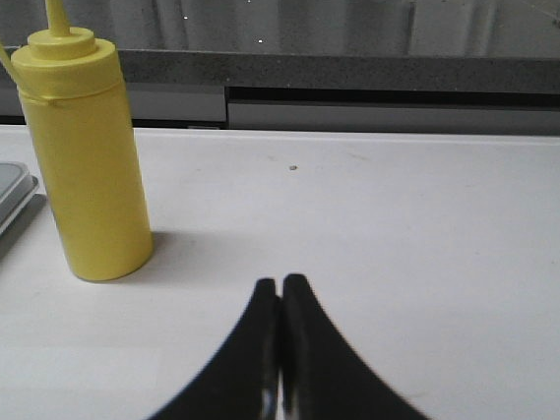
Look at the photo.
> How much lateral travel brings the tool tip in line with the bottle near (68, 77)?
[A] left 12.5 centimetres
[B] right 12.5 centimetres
[A]
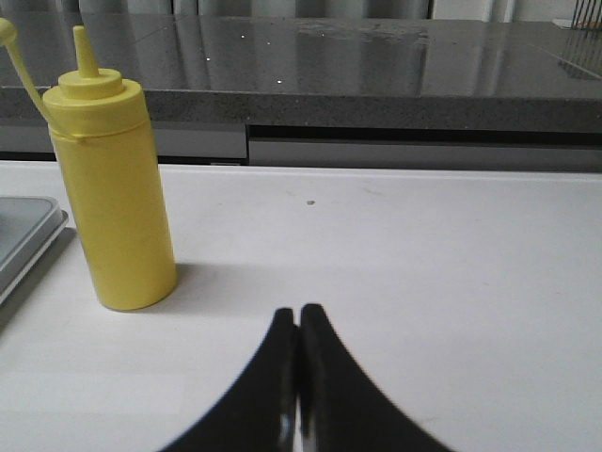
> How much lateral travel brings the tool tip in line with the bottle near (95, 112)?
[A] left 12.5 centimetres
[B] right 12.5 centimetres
[A]
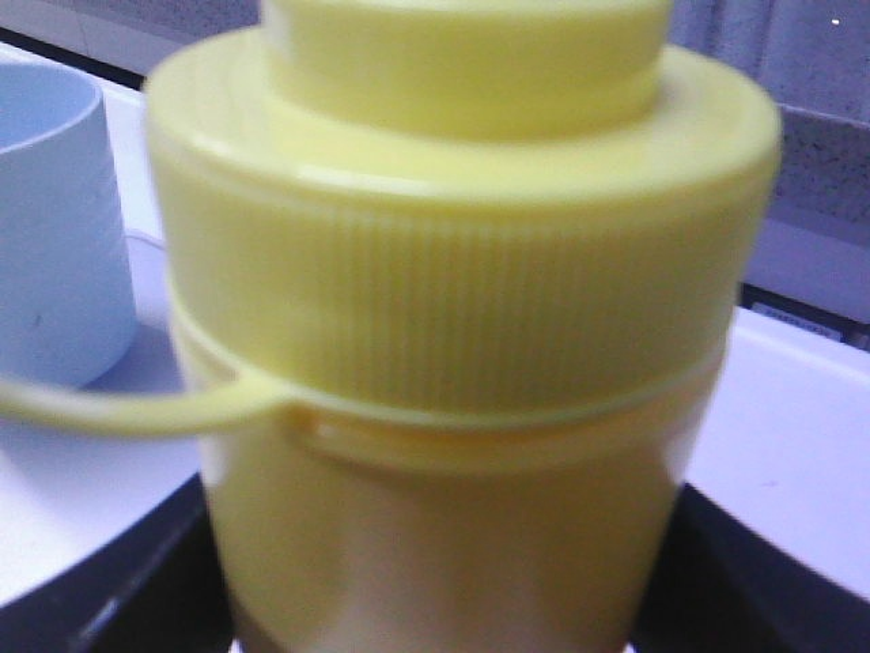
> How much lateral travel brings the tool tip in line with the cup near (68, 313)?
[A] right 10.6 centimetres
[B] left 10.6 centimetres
[B]
